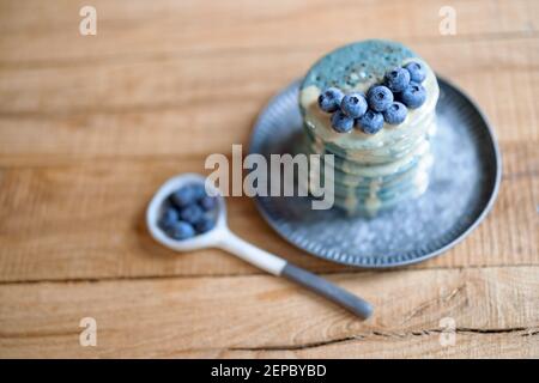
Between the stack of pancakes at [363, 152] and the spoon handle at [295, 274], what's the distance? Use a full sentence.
The Euclidean distance from the stack of pancakes at [363, 152] to the spoon handle at [295, 274] measures 0.122 m.
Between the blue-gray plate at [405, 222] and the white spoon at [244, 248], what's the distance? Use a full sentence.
The Euclidean distance from the blue-gray plate at [405, 222] to the white spoon at [244, 248] measures 0.131 m.
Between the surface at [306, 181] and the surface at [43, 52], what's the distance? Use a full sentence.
The Euclidean distance from the surface at [306, 181] to the surface at [43, 52] measures 0.296 m.
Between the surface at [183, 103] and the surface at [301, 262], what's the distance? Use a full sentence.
The Euclidean distance from the surface at [183, 103] to the surface at [301, 262] measures 0.190 m.
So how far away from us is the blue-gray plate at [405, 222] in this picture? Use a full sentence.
The camera sees the blue-gray plate at [405, 222] at a depth of 0.743 m.
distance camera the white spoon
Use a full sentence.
The white spoon lies at roughly 0.748 m from the camera.
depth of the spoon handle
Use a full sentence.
The camera sees the spoon handle at a depth of 0.732 m.
